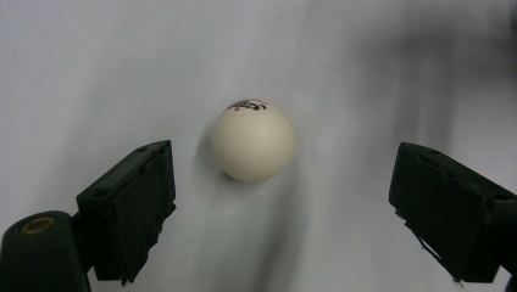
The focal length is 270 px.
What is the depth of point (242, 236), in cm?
13.6
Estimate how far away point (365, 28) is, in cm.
18.3
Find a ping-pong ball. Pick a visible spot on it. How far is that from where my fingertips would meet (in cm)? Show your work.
Where the fingertips would meet: pixel (281, 163), depth ~ 11.4 cm
Ping-pong ball: pixel (254, 130), depth ~ 11.1 cm
Forward = object depth - fingertip depth = 11.1 - 11.4 = -0.3 cm
Right of the fingertips ~ -1.1 cm
Down from the fingertips ~ -1.4 cm
Distance = sqrt(forward**2 + right**2 + down**2) = sqrt((-0.3)**2 + (-1.1)**2 + (-1.4)**2) = 1.8 cm
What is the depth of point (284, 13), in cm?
17.7
